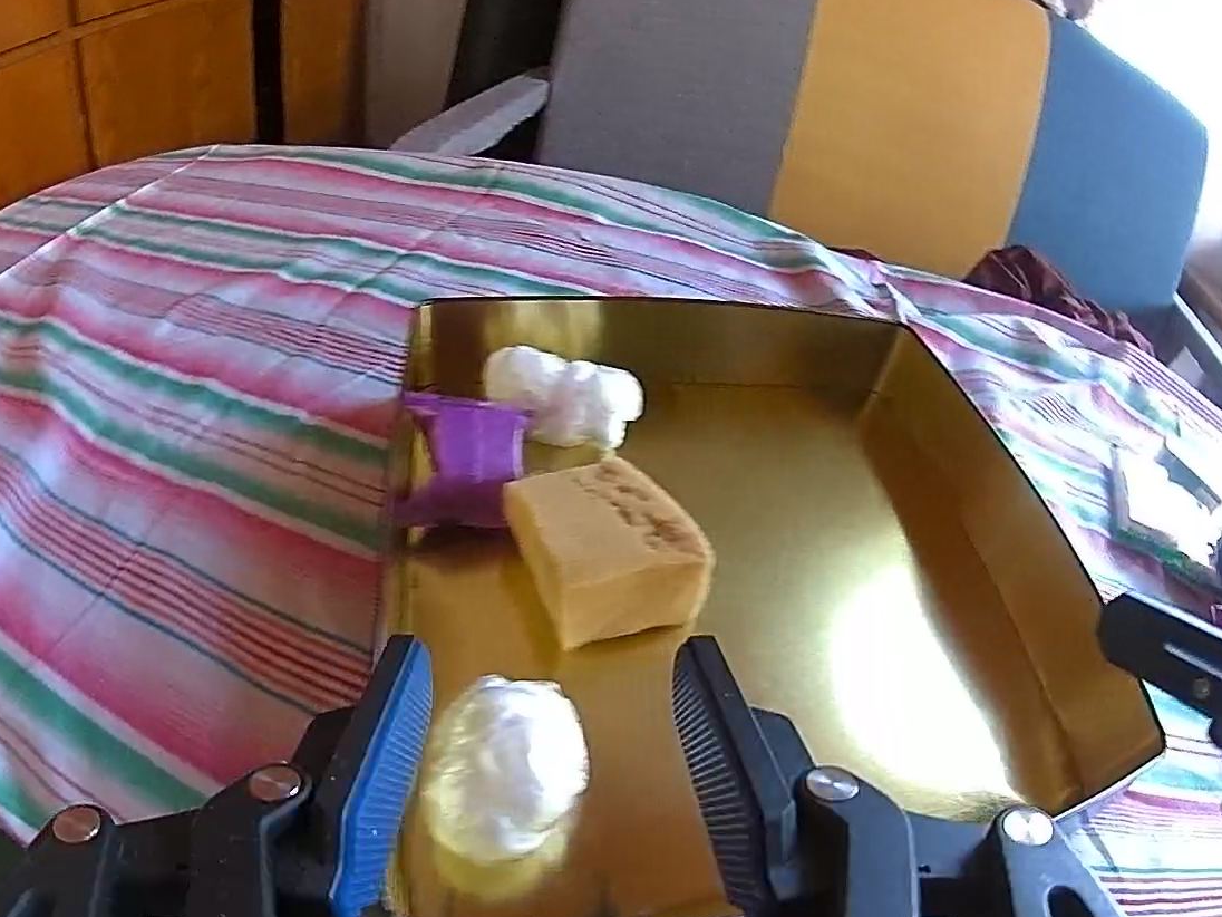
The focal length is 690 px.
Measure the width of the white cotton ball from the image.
About 1.6 inches
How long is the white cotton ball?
About 2.9 inches
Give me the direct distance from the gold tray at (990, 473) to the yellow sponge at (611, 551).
About 7.9 inches
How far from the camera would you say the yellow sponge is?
About 9.2 inches
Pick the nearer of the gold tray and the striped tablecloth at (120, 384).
The gold tray
